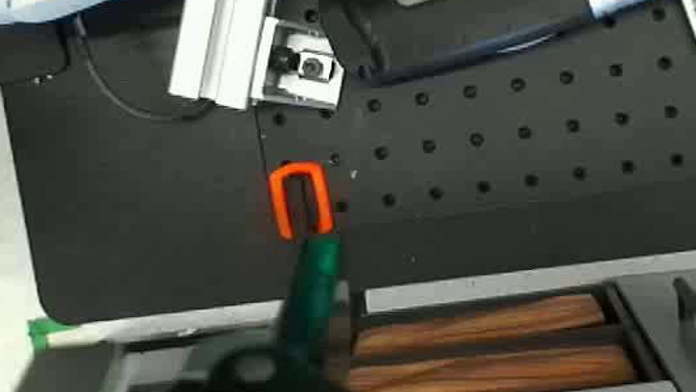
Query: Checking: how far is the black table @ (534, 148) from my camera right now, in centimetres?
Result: 51.0 centimetres.
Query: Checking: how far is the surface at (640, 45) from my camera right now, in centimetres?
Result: 49.2 centimetres.
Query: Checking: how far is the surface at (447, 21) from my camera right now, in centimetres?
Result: 48.7 centimetres.
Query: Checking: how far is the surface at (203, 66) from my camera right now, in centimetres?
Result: 50.5 centimetres.
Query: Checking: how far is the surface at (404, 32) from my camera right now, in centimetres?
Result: 49.3 centimetres.
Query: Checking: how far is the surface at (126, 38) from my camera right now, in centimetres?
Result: 55.5 centimetres.
